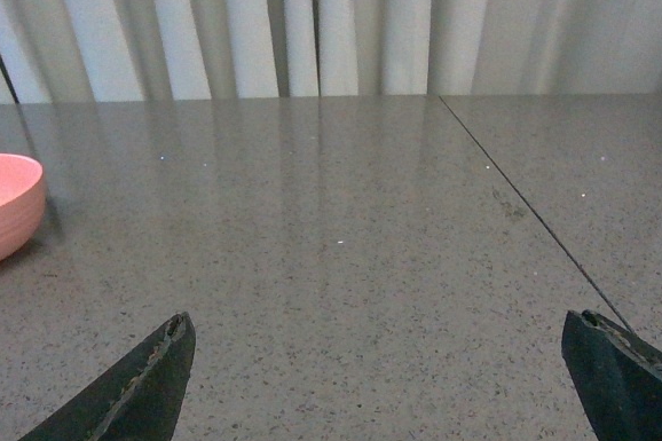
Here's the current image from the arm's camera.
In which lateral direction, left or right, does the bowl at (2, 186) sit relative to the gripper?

left

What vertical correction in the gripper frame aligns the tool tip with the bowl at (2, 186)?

down 94 mm

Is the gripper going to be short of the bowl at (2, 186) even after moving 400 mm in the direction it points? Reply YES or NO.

NO

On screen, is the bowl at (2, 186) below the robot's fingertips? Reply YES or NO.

NO

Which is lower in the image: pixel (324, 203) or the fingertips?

the fingertips

